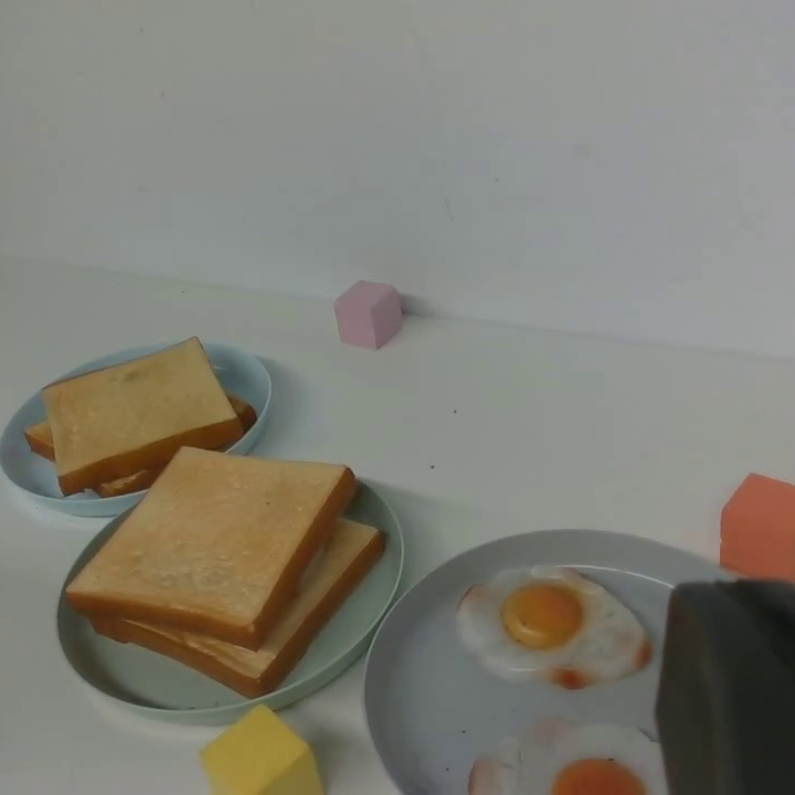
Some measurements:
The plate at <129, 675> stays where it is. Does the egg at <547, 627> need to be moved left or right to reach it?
left
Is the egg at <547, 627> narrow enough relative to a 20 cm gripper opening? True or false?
true
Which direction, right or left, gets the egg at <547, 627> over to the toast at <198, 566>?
left
